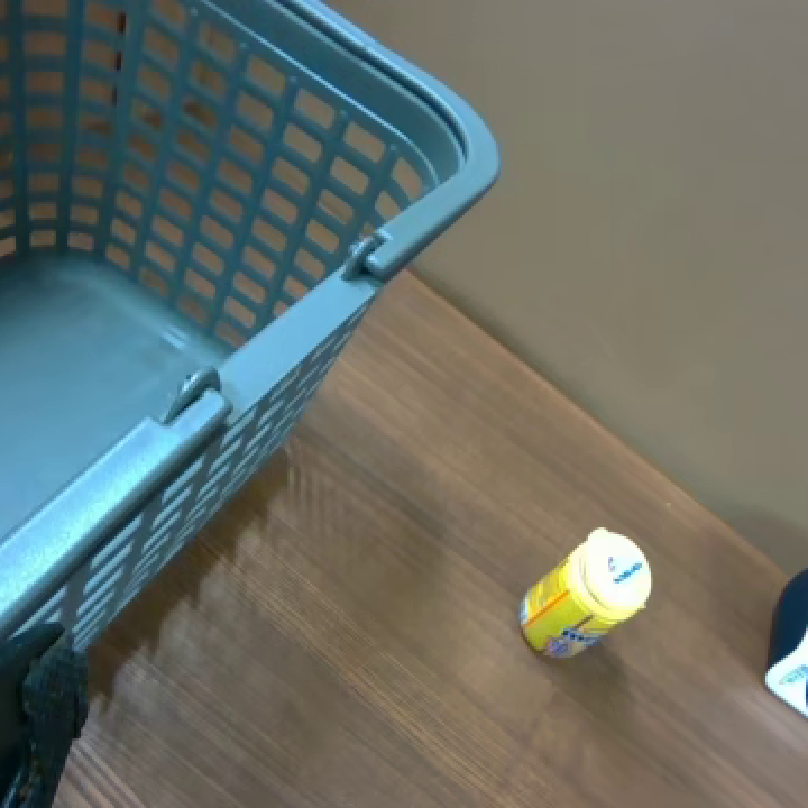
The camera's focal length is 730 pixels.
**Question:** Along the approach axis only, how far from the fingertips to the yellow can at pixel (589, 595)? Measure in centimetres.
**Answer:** Around 30.0 cm to go.

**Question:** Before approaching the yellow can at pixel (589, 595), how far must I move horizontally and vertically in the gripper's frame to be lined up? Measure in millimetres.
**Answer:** It's 92 mm to the right and 248 mm down.

